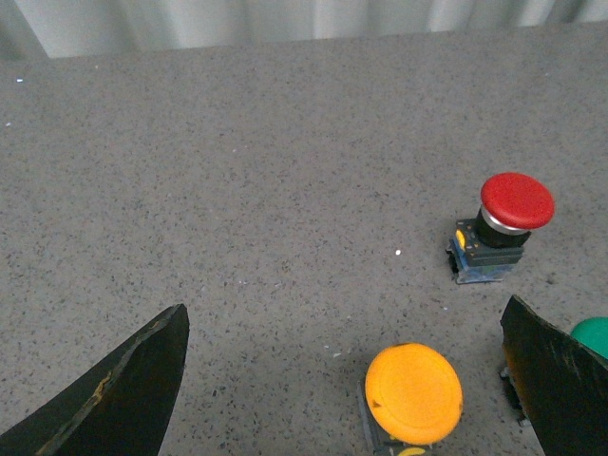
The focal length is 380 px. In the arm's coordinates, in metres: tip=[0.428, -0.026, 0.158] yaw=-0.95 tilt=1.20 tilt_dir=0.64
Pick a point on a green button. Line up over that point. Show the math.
Green button: at (590, 332)
Going straight down, the gripper lands at: (323, 425)
Offset right in the picture ≈ 0.112 m
Offset up in the picture ≈ 0.022 m
Picture right, in the arm's axes = (cos(yaw), sin(yaw)) = (cos(-0.95), sin(-0.95)) = (0.582, -0.813)
Picture up, in the arm's axes = (-sin(yaw), cos(yaw)) = (0.813, 0.582)
Move = offset right × picture right + offset up × picture up = 0.112 × (0.582, -0.813) + 0.022 × (0.813, 0.582) = (0.083, -0.078) m
Target = tip + move = (0.428, -0.026) + (0.083, -0.078) = (0.511, -0.104) m
Length of the move = √(0.083² + (-0.078)²) = 0.114 m
Lined up before the move (within 0.02 m)? 0.114 ≥ 0.02, so no
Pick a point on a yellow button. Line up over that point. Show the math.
Yellow button: at (412, 385)
Going straight down, the gripper lands at: (323, 425)
Offset right in the picture ≈ 0.033 m
Offset up in the picture ≈ 0.000 m
Picture right, in the arm's axes = (cos(yaw), sin(yaw)) = (cos(-0.95), sin(-0.95)) = (0.582, -0.813)
Picture up, in the arm's axes = (-sin(yaw), cos(yaw)) = (0.813, 0.582)
Move = offset right × picture right + offset up × picture up = 0.033 × (0.582, -0.813) + 0.000 × (0.813, 0.582) = (0.019, -0.027) m
Target = tip + move = (0.428, -0.026) + (0.019, -0.027) = (0.447, -0.053) m
Length of the move = √(0.019² + (-0.027)²) = 0.033 m
Lined up before the move (within 0.02 m)? 0.033 ≥ 0.02, so no
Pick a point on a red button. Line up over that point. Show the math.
Red button: at (514, 197)
Going straight down, the gripper lands at: (323, 425)
Offset right in the picture ≈ 0.102 m
Offset up in the picture ≈ 0.096 m
Picture right, in the arm's axes = (cos(yaw), sin(yaw)) = (cos(-0.95), sin(-0.95)) = (0.582, -0.813)
Picture up, in the arm's axes = (-sin(yaw), cos(yaw)) = (0.813, 0.582)
Move = offset right × picture right + offset up × picture up = 0.102 × (0.582, -0.813) + 0.096 × (0.813, 0.582) = (0.137, -0.027) m
Target = tip + move = (0.428, -0.026) + (0.137, -0.027) = (0.565, -0.053) m
Length of the move = √(0.137² + (-0.027)²) = 0.140 m
Lined up before the move (within 0.02 m)? 0.140 ≥ 0.02, so no
